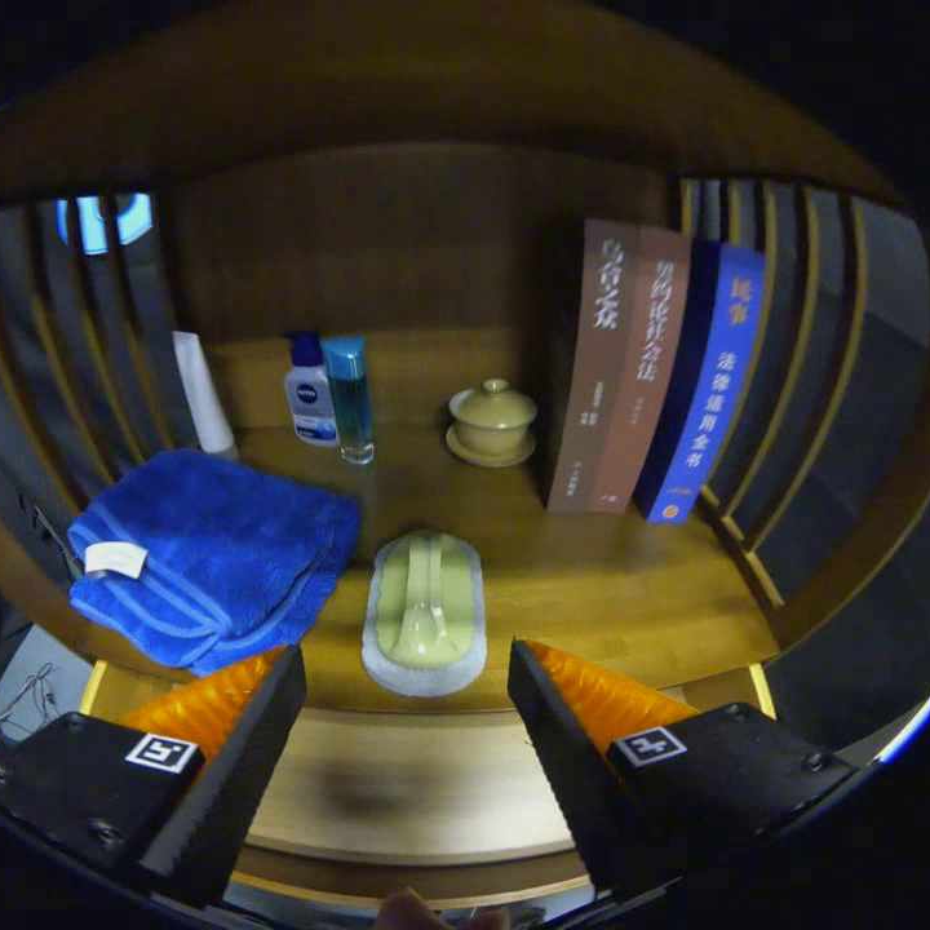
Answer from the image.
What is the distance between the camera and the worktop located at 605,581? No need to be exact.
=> Roughly 28 cm
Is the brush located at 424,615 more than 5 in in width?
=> No
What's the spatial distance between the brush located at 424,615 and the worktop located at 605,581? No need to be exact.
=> Roughly 15 cm
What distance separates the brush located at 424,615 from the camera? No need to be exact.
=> Roughly 21 cm
